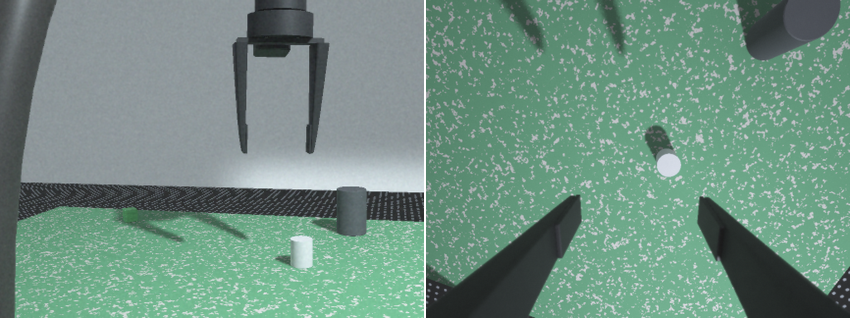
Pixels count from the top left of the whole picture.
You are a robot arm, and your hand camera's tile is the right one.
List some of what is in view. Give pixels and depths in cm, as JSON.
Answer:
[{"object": "cylinder", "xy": [791, 27], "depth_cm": 15.6}, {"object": "cap", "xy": [668, 162], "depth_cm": 21.6}]

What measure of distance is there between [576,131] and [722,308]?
314 millimetres

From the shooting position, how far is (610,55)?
225 millimetres

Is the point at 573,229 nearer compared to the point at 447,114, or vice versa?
the point at 573,229

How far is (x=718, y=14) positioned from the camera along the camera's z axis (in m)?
0.211

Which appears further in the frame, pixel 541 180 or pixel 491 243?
pixel 491 243

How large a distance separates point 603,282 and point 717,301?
0.161 meters

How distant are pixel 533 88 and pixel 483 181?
14.0 cm

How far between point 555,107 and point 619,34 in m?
0.109

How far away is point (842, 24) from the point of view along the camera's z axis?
0.678 feet

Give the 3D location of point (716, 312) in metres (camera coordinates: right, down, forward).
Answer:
(0.111, 0.218, 0.293)

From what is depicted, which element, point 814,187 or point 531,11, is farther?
point 814,187

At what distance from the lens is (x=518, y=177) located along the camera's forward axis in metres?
0.263

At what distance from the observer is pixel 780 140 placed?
0.772 ft

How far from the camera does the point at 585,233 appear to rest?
27.6 centimetres

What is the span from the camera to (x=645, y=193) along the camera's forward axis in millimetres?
259

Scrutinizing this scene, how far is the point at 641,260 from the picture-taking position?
0.281m

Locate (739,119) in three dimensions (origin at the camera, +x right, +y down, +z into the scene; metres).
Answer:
(0.114, -0.044, 0.233)
